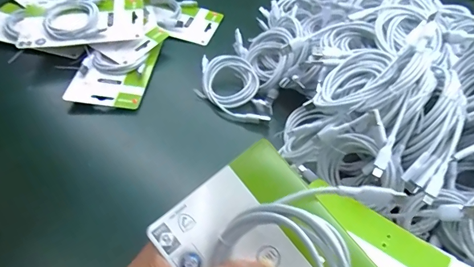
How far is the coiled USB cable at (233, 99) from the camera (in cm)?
53.9
